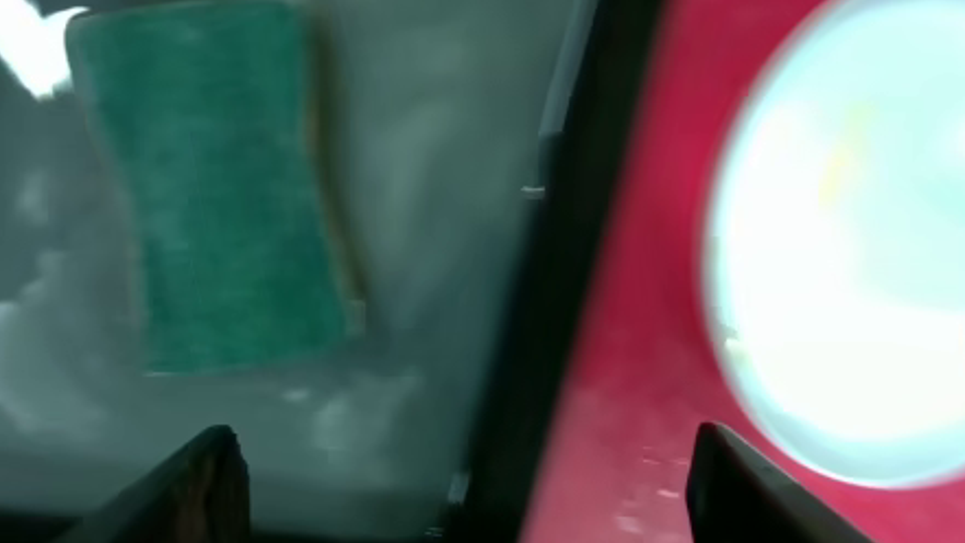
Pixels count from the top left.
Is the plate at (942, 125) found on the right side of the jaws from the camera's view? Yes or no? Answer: yes
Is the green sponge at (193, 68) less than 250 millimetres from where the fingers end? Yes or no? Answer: yes
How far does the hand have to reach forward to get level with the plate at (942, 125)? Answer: 0.174 metres
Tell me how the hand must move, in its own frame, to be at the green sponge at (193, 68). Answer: left by 0.064 metres, up by 0.029 metres, forward by 0.093 metres
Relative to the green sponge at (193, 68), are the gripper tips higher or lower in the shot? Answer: lower
